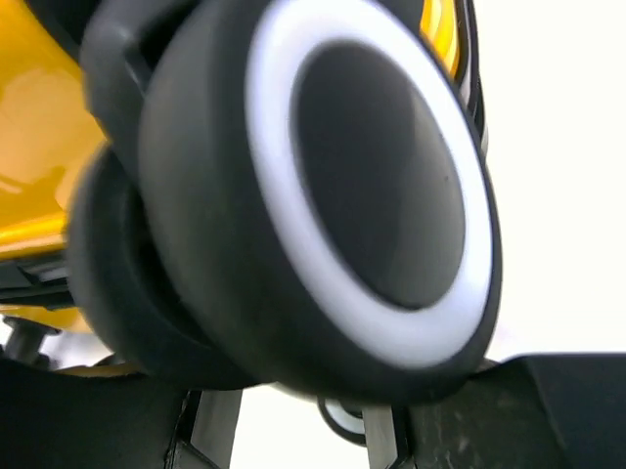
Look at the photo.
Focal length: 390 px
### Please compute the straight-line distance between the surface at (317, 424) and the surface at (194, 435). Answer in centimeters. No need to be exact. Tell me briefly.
Estimated: 17 cm.

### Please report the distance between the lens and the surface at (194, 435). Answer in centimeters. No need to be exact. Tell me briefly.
Somewhere near 6 cm.

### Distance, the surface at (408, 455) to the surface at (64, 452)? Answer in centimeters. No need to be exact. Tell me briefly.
~4 cm

